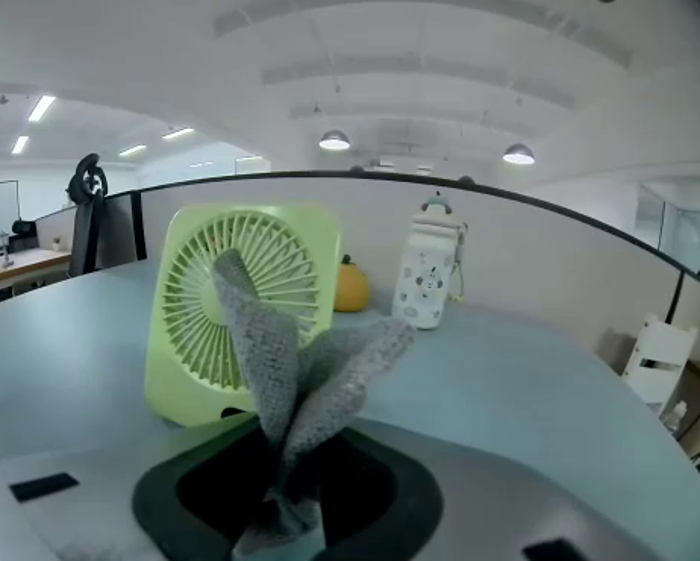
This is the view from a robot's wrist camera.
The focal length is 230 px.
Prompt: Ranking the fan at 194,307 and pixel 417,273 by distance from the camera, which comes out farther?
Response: pixel 417,273

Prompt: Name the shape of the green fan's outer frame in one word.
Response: Square

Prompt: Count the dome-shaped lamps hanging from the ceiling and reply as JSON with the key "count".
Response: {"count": 2}

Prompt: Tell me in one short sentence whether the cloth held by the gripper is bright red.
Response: No, the cloth is grey.

